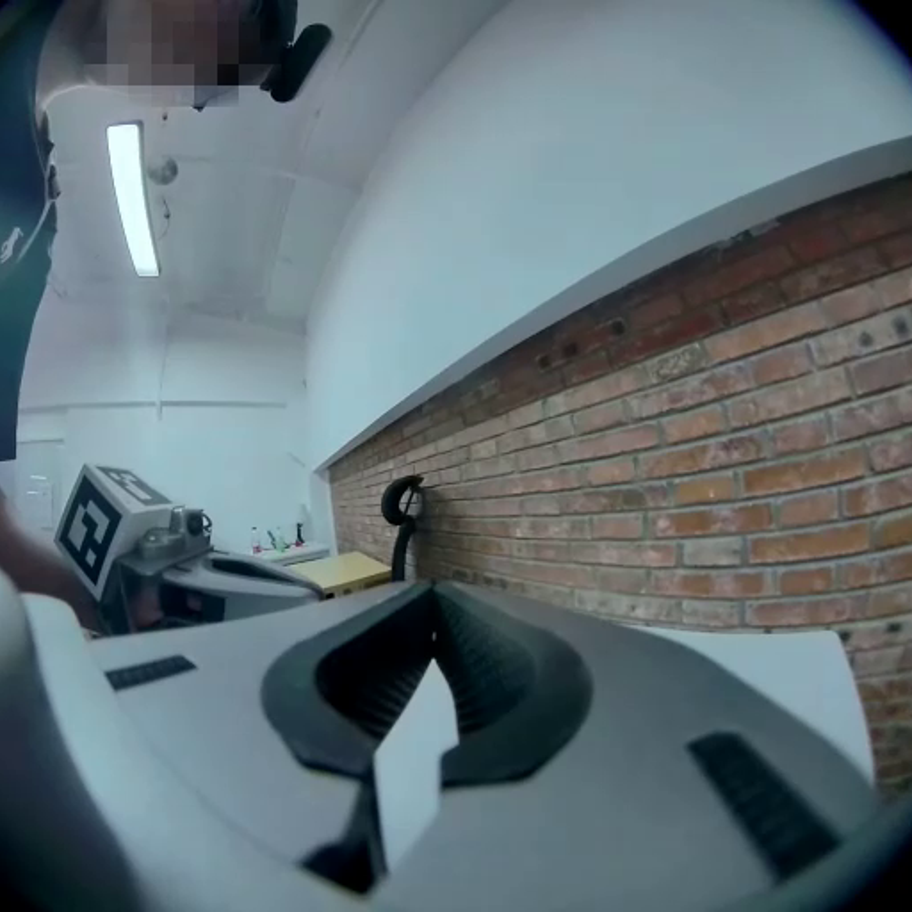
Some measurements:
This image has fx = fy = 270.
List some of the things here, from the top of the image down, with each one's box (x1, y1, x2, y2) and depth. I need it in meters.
- black office chair: [381, 476, 424, 581], 0.910 m
- light wooden desk: [296, 552, 390, 597], 1.186 m

